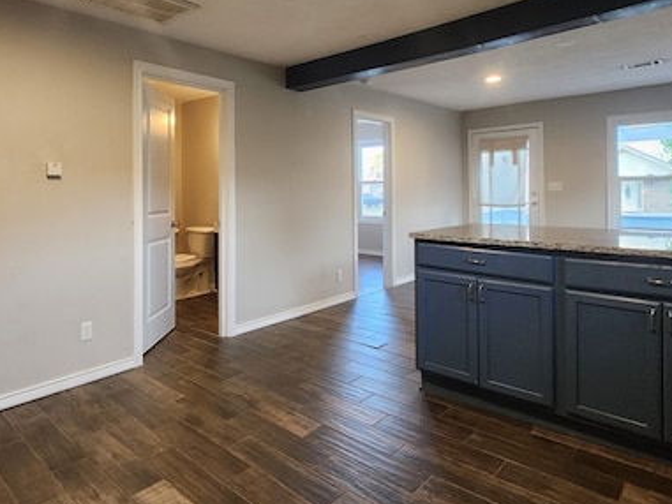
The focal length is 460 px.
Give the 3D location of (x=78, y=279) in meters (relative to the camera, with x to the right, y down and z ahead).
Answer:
(-1.68, 0.16, 2.90)

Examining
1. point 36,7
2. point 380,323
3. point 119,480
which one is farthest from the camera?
point 380,323

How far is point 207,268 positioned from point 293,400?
333 cm

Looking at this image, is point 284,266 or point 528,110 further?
point 528,110

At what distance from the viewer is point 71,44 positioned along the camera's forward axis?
2.66 m

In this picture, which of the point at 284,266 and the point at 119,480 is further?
the point at 284,266

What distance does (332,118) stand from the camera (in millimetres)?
4702

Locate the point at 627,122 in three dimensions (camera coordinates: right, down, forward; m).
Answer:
(3.53, -1.63, 5.70)

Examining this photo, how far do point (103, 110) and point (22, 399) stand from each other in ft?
6.04

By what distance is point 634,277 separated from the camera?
226 centimetres

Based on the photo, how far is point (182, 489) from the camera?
79.9 inches

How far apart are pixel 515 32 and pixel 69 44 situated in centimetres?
282

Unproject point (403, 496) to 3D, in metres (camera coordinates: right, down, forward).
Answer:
(0.26, 0.97, 2.05)

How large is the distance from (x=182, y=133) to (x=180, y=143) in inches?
5.7

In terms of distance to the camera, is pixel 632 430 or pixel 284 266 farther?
pixel 284 266

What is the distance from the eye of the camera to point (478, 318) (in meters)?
2.73

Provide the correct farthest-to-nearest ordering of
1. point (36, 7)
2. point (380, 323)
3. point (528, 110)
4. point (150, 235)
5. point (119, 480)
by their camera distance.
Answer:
point (528, 110)
point (380, 323)
point (150, 235)
point (36, 7)
point (119, 480)

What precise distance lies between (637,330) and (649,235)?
68 cm

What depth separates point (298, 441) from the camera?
2.42 m

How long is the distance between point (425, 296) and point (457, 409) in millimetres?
642

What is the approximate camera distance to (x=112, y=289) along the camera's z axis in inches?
122

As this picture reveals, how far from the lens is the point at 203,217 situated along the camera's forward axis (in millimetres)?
5738

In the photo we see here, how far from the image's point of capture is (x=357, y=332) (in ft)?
13.5
